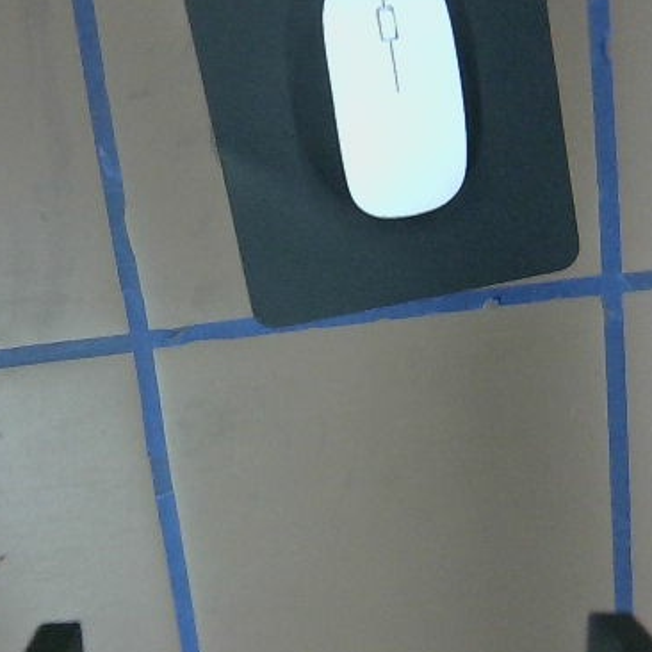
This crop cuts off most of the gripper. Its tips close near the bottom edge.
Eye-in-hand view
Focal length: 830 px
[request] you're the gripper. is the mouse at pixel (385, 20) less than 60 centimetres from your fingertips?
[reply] Yes.
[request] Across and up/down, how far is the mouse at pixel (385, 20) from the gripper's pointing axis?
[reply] 3.7 centimetres right; 17.6 centimetres up.
